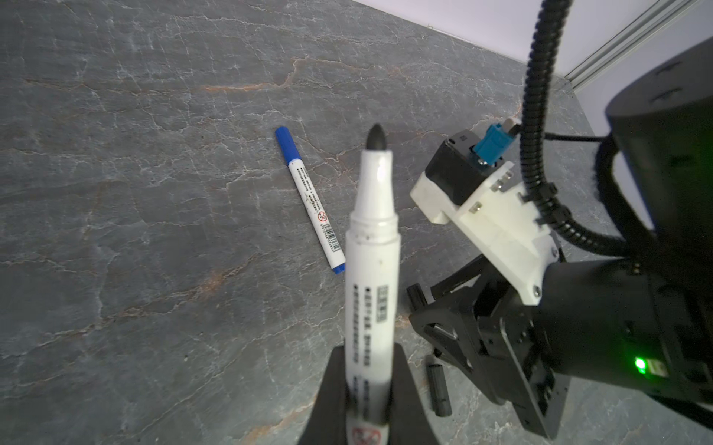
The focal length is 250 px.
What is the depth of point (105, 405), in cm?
14.5
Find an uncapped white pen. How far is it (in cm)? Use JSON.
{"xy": [372, 269], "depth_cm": 6.2}
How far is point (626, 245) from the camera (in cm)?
12.0
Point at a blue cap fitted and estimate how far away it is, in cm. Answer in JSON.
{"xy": [287, 145], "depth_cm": 23.2}
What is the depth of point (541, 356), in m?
0.13
